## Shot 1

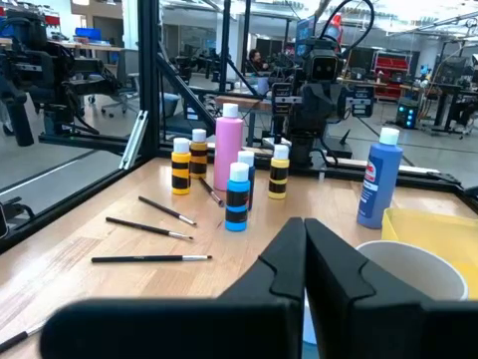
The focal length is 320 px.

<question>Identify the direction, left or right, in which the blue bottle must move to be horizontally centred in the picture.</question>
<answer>left</answer>
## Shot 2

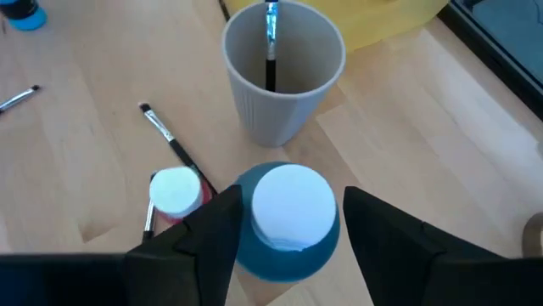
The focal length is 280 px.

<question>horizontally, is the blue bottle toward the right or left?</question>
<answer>left</answer>
